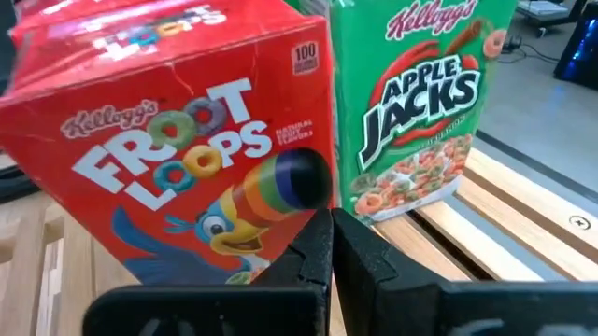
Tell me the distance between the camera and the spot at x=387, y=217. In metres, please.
0.169 metres
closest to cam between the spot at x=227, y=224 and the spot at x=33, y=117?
the spot at x=33, y=117
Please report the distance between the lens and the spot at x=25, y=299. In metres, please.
0.158 metres
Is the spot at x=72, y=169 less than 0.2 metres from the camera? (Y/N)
Y
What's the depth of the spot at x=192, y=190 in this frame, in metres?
0.097 metres
